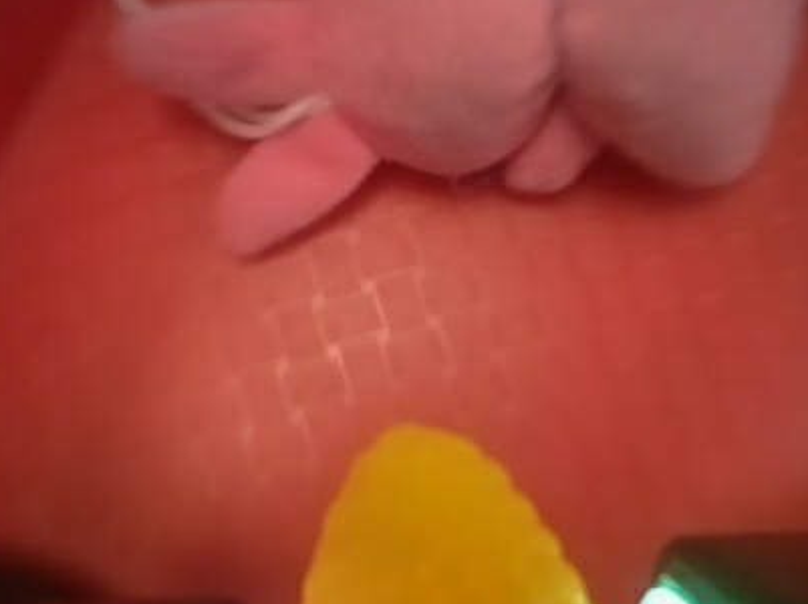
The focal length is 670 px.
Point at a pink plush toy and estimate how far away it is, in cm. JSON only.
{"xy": [452, 43], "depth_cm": 7.4}
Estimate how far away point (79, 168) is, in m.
0.097
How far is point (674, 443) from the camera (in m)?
0.110
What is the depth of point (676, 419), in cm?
11.0
